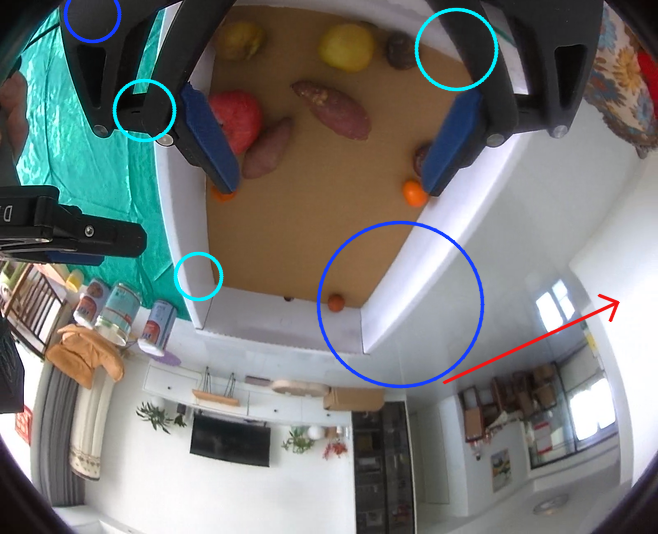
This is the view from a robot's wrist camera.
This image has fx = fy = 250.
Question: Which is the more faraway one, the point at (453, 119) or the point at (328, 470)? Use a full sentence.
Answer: Between the point at (453, 119) and the point at (328, 470), the more distant from the lens is the point at (328, 470).

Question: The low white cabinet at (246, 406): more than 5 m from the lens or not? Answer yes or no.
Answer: no

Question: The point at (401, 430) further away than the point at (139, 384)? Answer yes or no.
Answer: yes

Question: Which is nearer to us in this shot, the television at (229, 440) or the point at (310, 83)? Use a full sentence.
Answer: Measured from the camera, the closer of the television at (229, 440) and the point at (310, 83) is the point at (310, 83).

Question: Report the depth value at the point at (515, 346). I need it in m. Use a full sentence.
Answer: The range from the camera to the point at (515, 346) is 2.13 m.

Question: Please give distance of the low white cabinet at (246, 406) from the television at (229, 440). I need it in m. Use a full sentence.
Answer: In the real scene, the low white cabinet at (246, 406) and the television at (229, 440) are separated by 0.48 m, point to point.

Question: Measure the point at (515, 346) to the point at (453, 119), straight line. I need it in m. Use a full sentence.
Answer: The point at (515, 346) and the point at (453, 119) sit about 3.01 m from each other.

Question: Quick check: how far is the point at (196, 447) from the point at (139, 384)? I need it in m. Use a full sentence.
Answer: Taking depth into account, the point at (196, 447) and the point at (139, 384) are 0.94 m apart.

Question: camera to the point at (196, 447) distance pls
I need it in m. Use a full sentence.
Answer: The point at (196, 447) lies at roughly 1.85 m from the camera.

